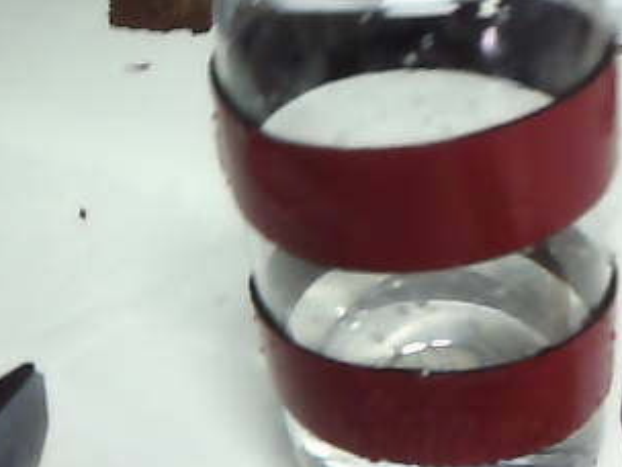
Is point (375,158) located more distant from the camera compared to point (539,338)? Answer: No.
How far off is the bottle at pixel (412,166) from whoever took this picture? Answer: 125 millimeters.
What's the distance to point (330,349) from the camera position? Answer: 151 millimeters.
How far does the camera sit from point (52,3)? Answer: 440 millimeters.
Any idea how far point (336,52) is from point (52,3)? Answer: 352 millimeters.
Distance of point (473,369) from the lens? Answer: 146 millimeters.
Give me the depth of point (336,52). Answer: 124 millimeters.
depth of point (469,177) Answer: 127 millimeters.
